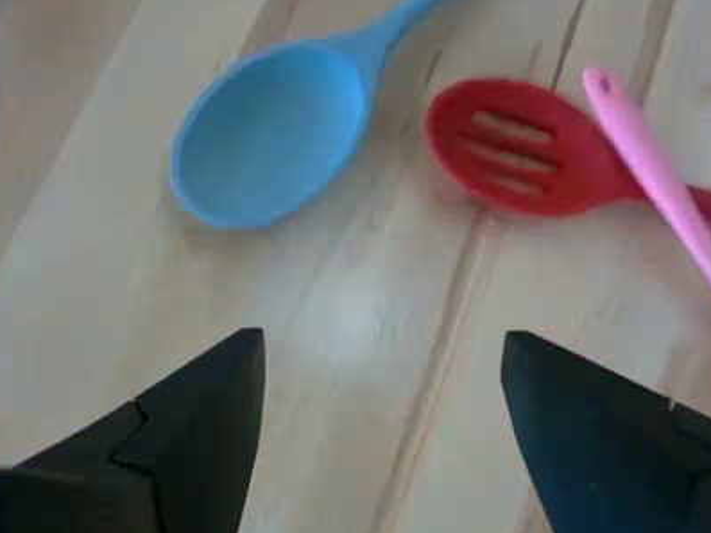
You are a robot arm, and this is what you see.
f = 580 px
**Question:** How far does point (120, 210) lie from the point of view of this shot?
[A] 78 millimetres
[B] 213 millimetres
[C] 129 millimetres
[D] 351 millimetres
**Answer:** [B] 213 millimetres

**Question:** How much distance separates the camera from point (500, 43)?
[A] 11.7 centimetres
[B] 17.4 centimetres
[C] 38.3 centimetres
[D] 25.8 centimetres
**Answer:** [D] 25.8 centimetres

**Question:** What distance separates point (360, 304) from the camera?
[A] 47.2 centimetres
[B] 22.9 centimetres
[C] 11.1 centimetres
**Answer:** [B] 22.9 centimetres

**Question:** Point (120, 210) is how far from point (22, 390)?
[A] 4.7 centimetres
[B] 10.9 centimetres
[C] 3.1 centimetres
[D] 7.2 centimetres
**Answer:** [D] 7.2 centimetres

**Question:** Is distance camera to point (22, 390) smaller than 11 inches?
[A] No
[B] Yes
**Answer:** [B] Yes

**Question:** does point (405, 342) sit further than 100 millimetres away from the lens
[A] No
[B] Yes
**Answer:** [B] Yes

